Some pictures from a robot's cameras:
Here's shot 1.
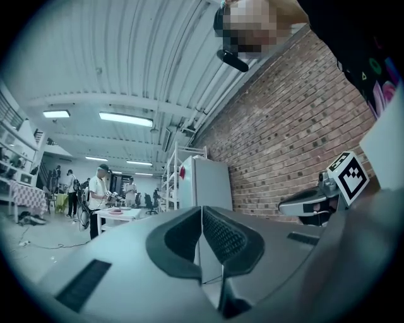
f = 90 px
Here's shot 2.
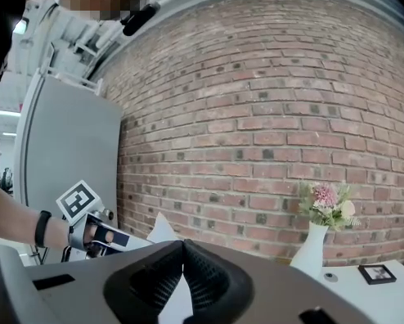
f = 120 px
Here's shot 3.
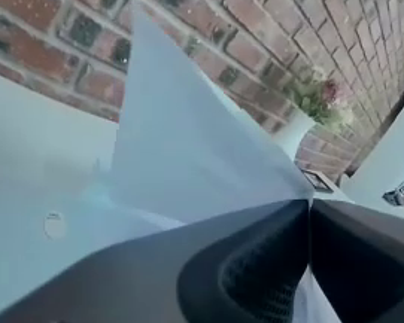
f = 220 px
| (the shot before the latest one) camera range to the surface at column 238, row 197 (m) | 0.47 |
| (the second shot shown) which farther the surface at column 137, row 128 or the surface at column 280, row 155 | surface at column 137, row 128 |
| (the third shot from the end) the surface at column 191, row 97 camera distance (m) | 1.81 |
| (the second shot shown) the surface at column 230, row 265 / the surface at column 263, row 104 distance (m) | 0.56 |
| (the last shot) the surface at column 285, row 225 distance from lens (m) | 0.09 |
